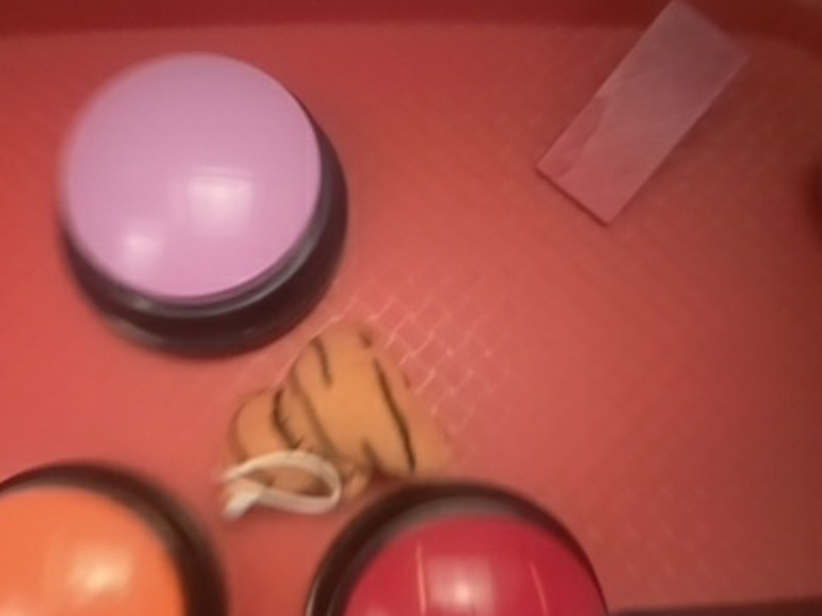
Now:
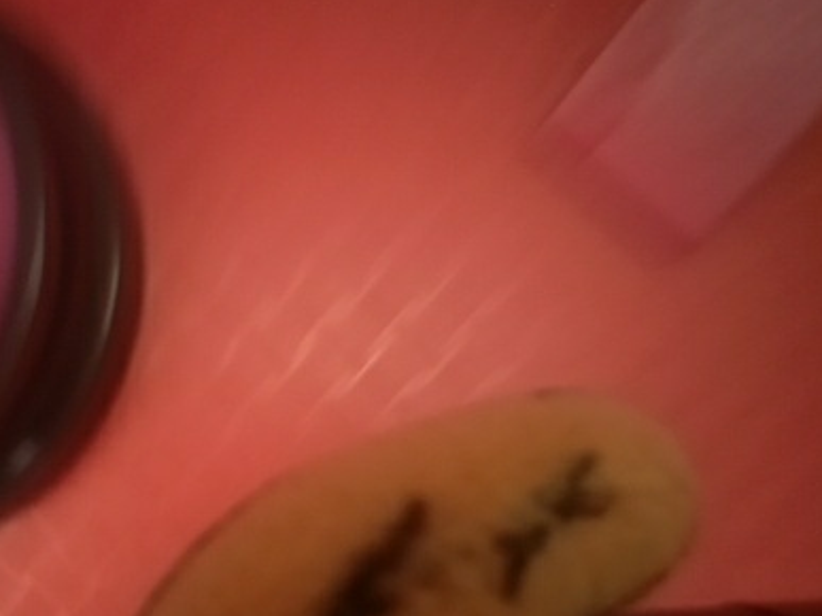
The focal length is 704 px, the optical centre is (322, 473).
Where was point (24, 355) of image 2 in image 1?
[320, 241]
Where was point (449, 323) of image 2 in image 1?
[513, 248]
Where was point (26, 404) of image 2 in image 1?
[313, 267]
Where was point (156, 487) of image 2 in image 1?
[361, 324]
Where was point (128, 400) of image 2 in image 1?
[348, 279]
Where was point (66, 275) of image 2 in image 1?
[336, 207]
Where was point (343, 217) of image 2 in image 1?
[460, 193]
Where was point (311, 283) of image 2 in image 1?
[443, 225]
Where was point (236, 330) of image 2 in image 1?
[405, 246]
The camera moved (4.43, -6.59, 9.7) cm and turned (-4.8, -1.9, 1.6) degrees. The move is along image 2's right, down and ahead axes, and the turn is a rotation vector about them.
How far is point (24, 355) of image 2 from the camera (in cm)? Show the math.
Same point in image 1: (320, 241)
Lens distortion: small
With the camera's turn undone = (320, 241) rotated by (4.8, 1.9, -1.6) degrees = (336, 173)
Parallax in x = 336 − 24 = 312 px
Pixels from centre = 336 − 322 = 14 px
Depth = (focal length × move right − pixels from centre × move ahead) ÷ parallax = (704 × 4.43 − 14 × 9.7) ÷ 312 = (3118.72 − 135.8) ÷ 312 = 2982.92 ÷ 312 = 9.6 cm
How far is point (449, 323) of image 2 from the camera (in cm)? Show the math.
Same point in image 1: (513, 248)
Lens distortion: small
With the camera's turn undone = (513, 248) rotated by (4.8, 1.9, -1.6) degrees = (537, 173)
Parallax in y = 173 − 323 = -150 px
Pixels from centre = 173 − 473 = -300 px
Depth = (focal length × move down − pixels from centre × move ahead) ÷ parallax = (704 × (-6.59) − (-300) × 9.7) ÷ (-150) = (-4639.36 − (-2910)) ÷ (-150) = -1729.36 ÷ (-150) = 11.5 cm
